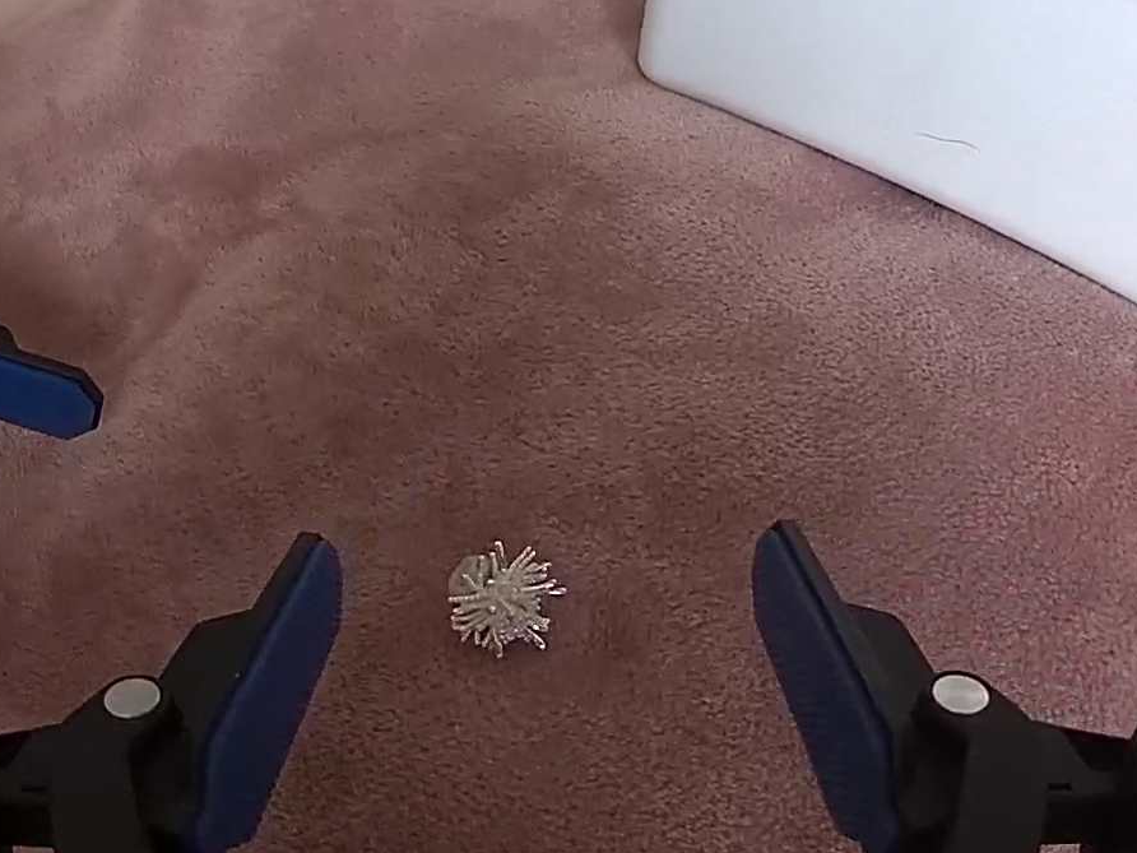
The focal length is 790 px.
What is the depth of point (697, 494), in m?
0.15
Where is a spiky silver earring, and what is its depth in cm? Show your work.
Pixel: (505, 598)
Opposite edges: (448, 577), (549, 615)
Apparent size = sqrt((549 - 448)**2 + (615 - 577)**2) = 108 px
Actual size ~ 1.9 cm
Depth = focal length * actual size / apparent size = 790 * 1.9 / 108 = 13.9 cm
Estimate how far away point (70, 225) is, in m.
0.18
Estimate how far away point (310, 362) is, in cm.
16.6
